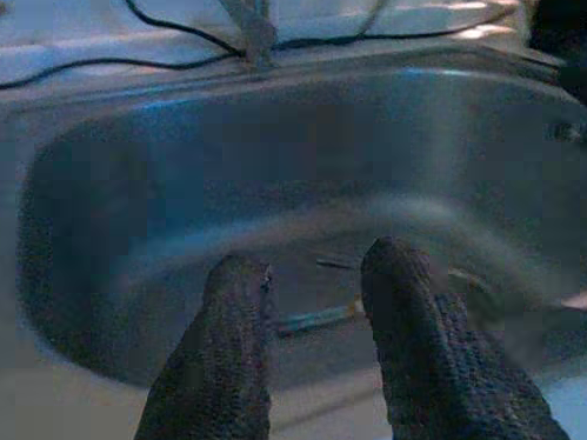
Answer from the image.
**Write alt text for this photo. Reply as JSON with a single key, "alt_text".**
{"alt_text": "Two dark, textured gripper fingers reaching over a metal sink basin with a few thin items at the bottom and a black cable running behind it."}

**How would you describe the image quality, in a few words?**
Dim, grainy and somewhat blurry.

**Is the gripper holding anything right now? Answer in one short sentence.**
No clear grasp is visible; the two dark fingers are apart, with a thin light bluish item visible in the gap between them.

**Is the surface at <175, 237> farther from the camera than the surface at <479, 10>, or is it the other way around?**
Looks like the surface at <479, 10>.

**Figure out whether the spot at <335, 265> or the surface at <151, 320> is nearer the camera.**
The surface at <151, 320> is nearer the lens.

**Which is closer: the surface at <217, 391>, the surface at <561, 120>?**
The surface at <217, 391>, by the look of it.

